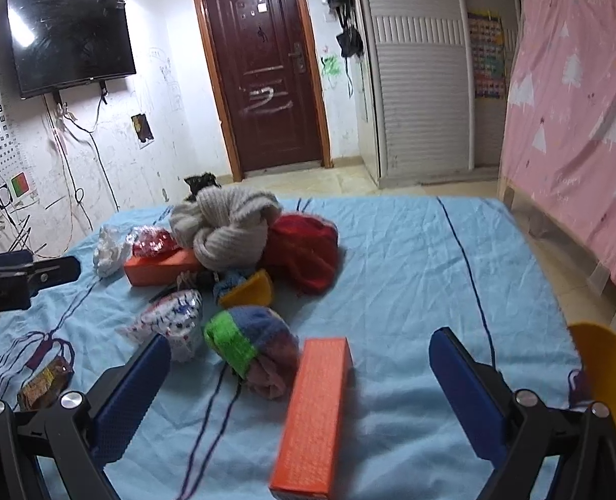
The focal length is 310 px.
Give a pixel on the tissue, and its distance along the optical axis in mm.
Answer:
[111,249], 299 mm

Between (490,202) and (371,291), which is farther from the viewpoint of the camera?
(490,202)

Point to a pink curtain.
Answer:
(610, 115)

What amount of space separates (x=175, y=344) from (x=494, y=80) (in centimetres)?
255.2

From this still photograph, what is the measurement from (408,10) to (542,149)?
121.2 cm

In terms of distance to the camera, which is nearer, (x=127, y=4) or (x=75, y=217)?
(x=75, y=217)

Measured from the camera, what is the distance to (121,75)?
50.49 inches

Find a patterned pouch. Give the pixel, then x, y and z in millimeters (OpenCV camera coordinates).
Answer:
(172,320), at (-86, 45, 181)

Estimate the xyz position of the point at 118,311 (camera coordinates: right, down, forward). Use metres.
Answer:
(-0.175, 0.057, 0.246)

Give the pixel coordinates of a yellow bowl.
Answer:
(615,409)

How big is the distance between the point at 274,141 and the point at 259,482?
273.1 centimetres

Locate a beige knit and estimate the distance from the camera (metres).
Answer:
(227, 226), 0.227 metres

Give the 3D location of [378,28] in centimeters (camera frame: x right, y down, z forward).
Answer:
(46.7, -140.7, 158.2)

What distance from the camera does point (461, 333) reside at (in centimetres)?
18.4

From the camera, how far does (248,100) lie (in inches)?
94.96

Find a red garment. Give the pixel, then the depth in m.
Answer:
(306,252), 0.248 m

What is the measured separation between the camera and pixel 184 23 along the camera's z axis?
192.5 cm

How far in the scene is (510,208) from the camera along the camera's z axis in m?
1.691

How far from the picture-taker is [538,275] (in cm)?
21.3

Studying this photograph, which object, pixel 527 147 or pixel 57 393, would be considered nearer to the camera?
pixel 57 393

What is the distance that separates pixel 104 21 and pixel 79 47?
312 millimetres

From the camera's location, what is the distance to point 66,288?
0.281 metres

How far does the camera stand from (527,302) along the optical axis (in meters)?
0.192
